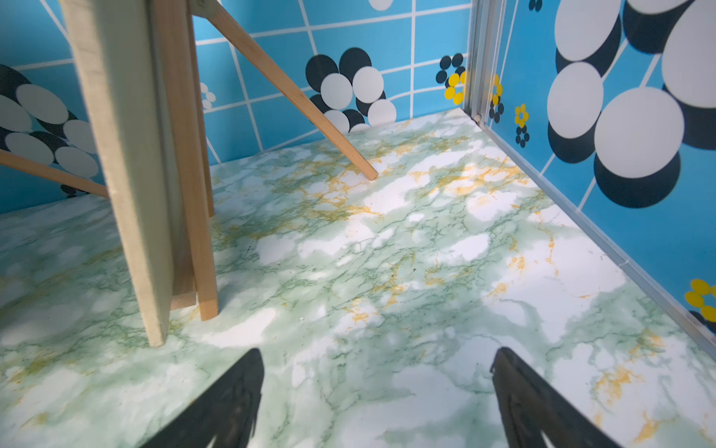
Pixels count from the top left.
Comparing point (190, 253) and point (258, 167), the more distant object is point (258, 167).
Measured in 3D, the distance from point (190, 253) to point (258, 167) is 21.9 cm.
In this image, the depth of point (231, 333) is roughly 21.7 cm.
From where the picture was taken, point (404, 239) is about 26.3 cm away.
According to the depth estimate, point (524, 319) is 19.4 cm from the camera.
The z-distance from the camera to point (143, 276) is 13.0 cm.
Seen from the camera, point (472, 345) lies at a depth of 18.6 cm.
